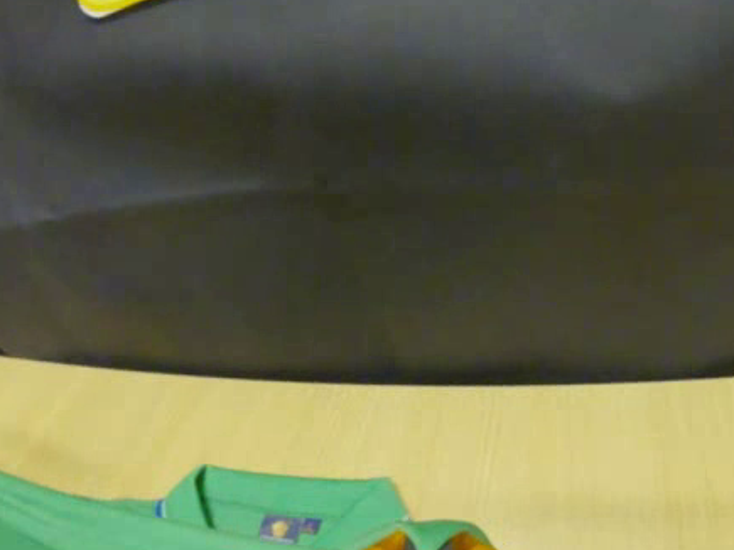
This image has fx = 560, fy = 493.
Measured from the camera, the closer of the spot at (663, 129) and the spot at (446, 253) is the spot at (663, 129).
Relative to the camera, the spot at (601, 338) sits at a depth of thirty-six centimetres.
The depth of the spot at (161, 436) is forty-one centimetres.
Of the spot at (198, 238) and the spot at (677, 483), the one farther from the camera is the spot at (198, 238).
